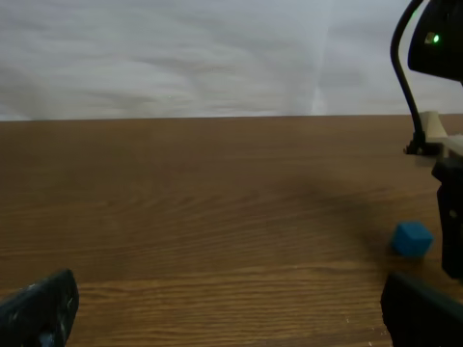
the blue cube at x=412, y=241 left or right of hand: Right.
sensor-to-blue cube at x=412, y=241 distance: 31.5 centimetres.
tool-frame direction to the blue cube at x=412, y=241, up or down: Down.
